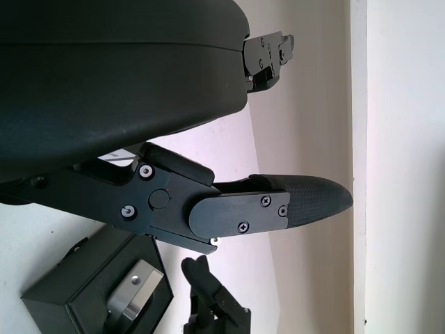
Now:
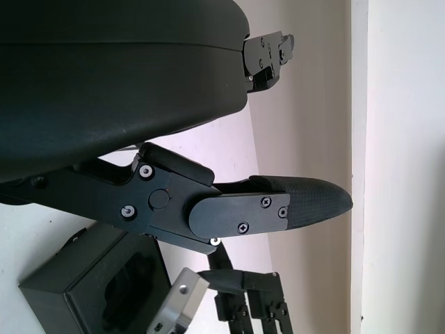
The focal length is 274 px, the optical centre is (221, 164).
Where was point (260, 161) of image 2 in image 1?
[261, 163]
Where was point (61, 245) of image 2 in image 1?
[63, 255]
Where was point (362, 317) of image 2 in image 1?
[366, 321]
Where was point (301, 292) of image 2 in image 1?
[303, 295]
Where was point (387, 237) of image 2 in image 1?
[389, 240]
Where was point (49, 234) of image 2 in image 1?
[50, 245]
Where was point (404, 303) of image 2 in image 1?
[407, 306]
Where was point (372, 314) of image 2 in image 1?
[375, 318]
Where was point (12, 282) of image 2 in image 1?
[14, 294]
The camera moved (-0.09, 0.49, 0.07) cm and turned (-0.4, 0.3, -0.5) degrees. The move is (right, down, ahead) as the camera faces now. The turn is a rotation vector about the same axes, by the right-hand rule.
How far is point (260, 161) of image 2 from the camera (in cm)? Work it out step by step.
In image 1: (261, 163)
Lens distortion: small
Without the rotation = (261, 163) rotated by (0.4, -0.3, 0.5) degrees = (260, 161)
Shift in x = 260 − 260 = 0 px, too small to triangulate
Depth ≈ 65.6 cm
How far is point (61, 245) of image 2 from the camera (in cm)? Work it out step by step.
In image 1: (63, 255)
Lens distortion: small
Without the rotation = (63, 255) rotated by (0.4, -0.3, 0.5) degrees = (61, 252)
Shift in y = 252 − 245 = 7 px, too small to triangulate
Depth ≈ 17.9 cm
